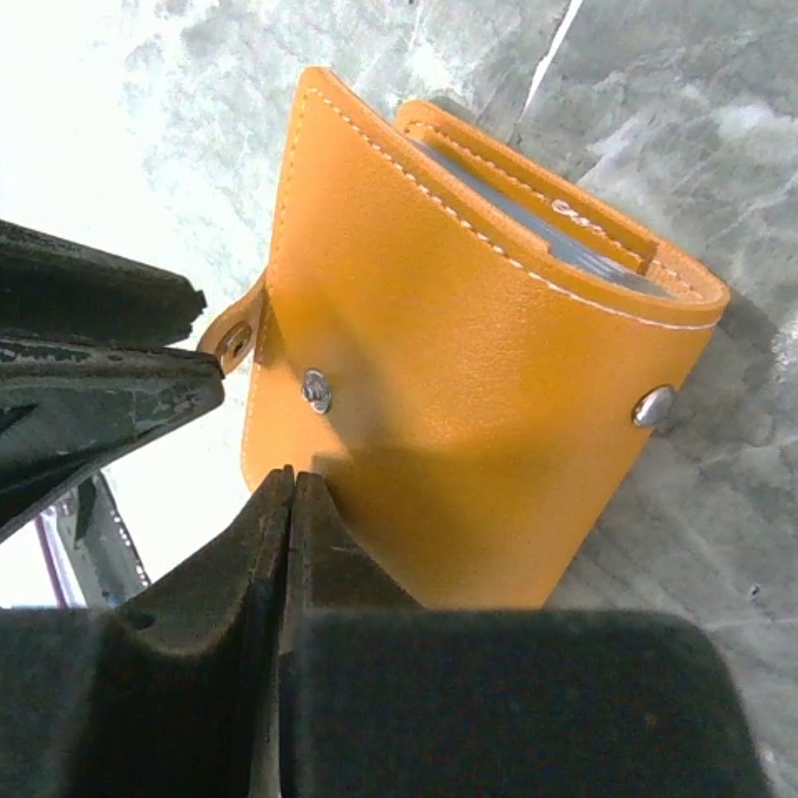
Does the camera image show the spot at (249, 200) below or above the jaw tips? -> Above.
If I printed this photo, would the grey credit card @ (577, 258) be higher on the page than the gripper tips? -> Yes.
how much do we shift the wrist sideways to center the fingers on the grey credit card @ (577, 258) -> 0.040 m to the right.
